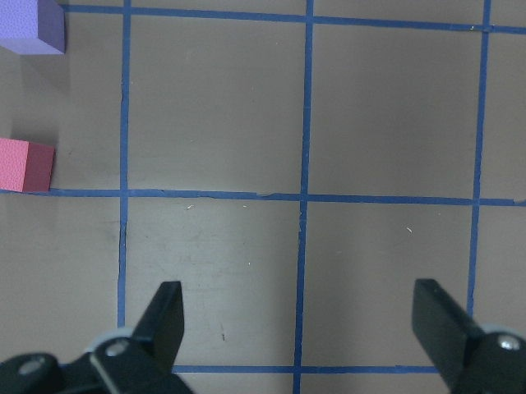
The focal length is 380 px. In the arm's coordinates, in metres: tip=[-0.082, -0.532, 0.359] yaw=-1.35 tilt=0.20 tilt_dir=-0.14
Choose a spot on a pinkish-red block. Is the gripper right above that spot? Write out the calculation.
Pinkish-red block: at (26, 162)
Going straight down, the gripper lands at: (265, 220)
Gap right in the image ~ -0.280 m
Gap up in the image ~ 0.078 m
Image right, in the arm's axes = (cos(yaw), sin(yaw)) = (cos(-1.35), sin(-1.35)) = (0.219, -0.976)
Image up, in the arm's axes = (-sin(yaw), cos(yaw)) = (0.976, 0.219)
Move = gap right * image right + gap up * image up = -0.280 * (0.219, -0.976) + 0.078 * (0.976, 0.219) = (0.015, 0.290) m
Target = tip + move = (-0.082, -0.532) + (0.015, 0.290) = (-0.067, -0.242) m
Length of the move = sqrt(0.015**2 + 0.290**2) = 0.290 m
Lined up (within 0.02 m)? 0.290 >= 0.02, so no
